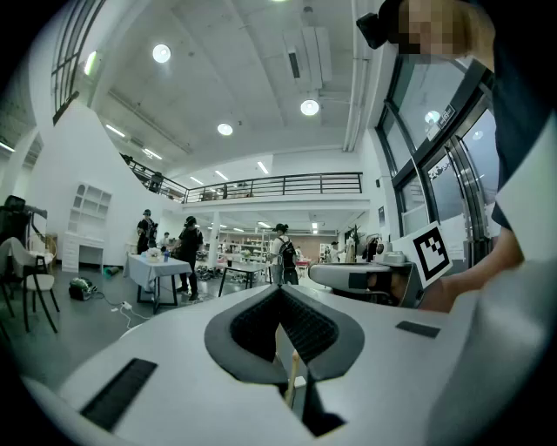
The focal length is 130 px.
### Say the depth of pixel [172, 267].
1.61 meters

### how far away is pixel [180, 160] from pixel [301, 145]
7.74 meters

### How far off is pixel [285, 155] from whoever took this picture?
5.45 meters

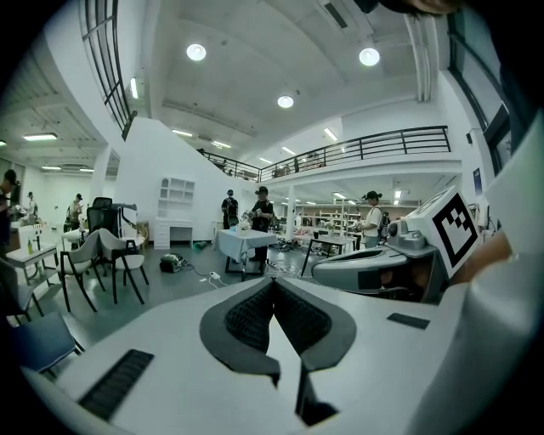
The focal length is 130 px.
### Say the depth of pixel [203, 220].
4.08 meters

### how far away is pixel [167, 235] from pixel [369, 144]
6.77 meters

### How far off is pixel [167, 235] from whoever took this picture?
2.91 meters

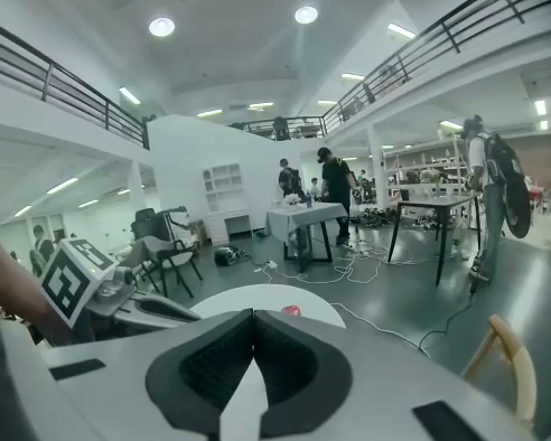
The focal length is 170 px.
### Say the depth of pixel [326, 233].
2.21 meters

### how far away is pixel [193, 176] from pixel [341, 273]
4.17 meters

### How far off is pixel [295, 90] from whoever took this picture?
7.07 meters

